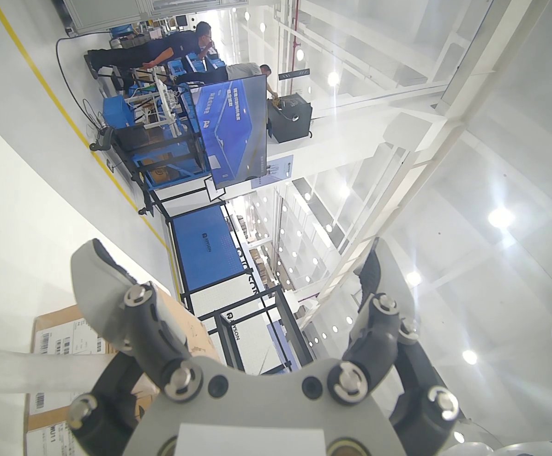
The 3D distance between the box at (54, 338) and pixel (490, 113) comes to 4.89 metres.
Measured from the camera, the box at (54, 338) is 0.25 metres away.
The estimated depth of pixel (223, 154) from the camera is 2.74 metres.
